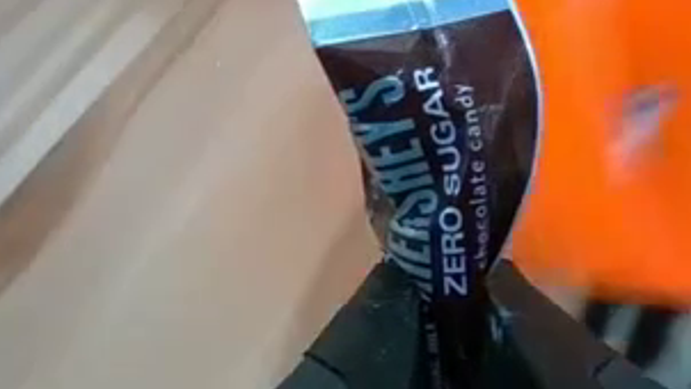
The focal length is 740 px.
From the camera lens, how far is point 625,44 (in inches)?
11.88

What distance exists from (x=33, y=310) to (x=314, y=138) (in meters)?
0.112

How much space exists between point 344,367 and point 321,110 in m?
0.209

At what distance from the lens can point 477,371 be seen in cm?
9.6

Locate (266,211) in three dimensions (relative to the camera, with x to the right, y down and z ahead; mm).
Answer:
(-27, 6, 256)

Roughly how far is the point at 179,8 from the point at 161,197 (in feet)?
0.209

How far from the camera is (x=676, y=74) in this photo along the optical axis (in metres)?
0.301

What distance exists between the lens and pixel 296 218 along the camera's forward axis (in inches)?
10.39

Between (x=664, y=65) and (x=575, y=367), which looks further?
(x=664, y=65)

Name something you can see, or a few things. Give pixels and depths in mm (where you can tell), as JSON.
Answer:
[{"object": "brown bar", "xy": [422, 147], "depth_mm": 91}, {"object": "orange basket", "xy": [666, 120]}]

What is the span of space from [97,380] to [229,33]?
0.396 ft

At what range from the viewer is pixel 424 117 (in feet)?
0.293

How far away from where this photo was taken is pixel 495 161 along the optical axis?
93mm

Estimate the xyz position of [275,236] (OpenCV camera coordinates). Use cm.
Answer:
(-2.4, 1.4, 25.8)

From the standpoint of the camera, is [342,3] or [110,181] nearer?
[342,3]

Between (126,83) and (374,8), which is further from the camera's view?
(126,83)

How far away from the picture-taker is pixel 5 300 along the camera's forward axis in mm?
203

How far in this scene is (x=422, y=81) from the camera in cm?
8.8
